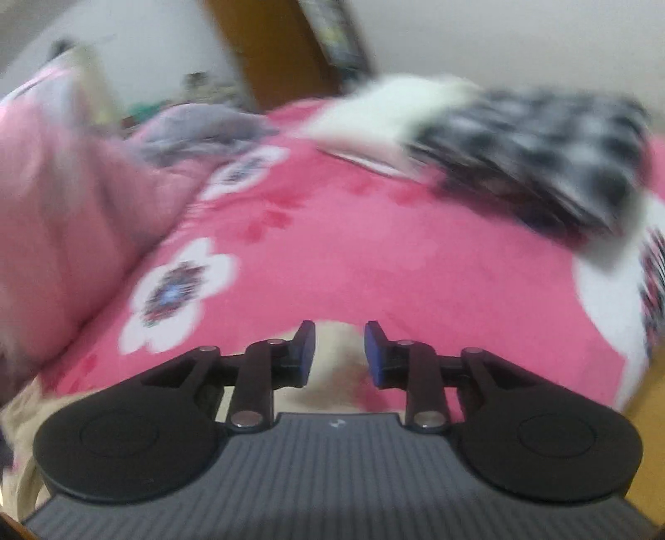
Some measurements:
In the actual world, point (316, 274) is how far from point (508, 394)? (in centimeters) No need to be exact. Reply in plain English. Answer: My estimate is 24 cm.
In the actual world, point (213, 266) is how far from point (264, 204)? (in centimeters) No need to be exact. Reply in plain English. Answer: My estimate is 13 cm.
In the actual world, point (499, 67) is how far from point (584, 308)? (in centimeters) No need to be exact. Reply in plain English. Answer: My estimate is 139 cm.
